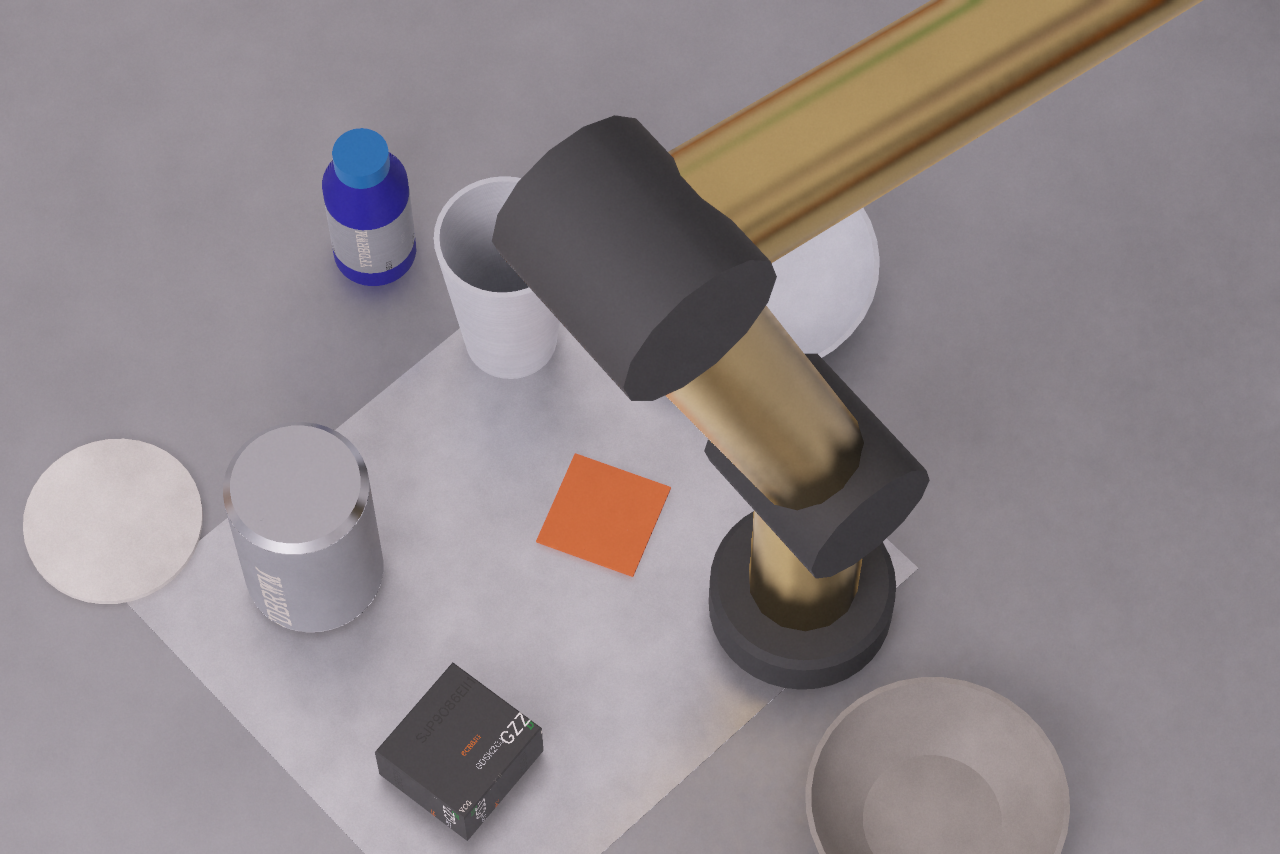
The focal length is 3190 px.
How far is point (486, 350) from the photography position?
173.0cm

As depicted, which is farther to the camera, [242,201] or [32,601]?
[242,201]

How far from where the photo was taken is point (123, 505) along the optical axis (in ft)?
5.654

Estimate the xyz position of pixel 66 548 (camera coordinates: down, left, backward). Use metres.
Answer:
(0.065, 0.307, -1.712)

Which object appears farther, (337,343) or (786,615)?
(337,343)

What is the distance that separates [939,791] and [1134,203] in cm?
37.5

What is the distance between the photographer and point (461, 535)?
172.0 centimetres

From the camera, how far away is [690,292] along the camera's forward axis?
46.05 inches

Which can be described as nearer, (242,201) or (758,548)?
(758,548)

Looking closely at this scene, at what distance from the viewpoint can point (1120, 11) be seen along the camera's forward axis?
1.305 meters

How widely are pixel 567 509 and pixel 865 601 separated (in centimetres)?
17.4

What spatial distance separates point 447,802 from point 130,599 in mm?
217

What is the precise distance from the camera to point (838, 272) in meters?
1.779

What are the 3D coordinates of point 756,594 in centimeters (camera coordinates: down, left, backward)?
(8.7, -6.0, -165.5)

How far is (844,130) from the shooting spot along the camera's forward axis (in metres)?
1.234

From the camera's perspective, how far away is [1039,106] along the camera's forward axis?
6.041 ft

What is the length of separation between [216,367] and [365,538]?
7.29 inches
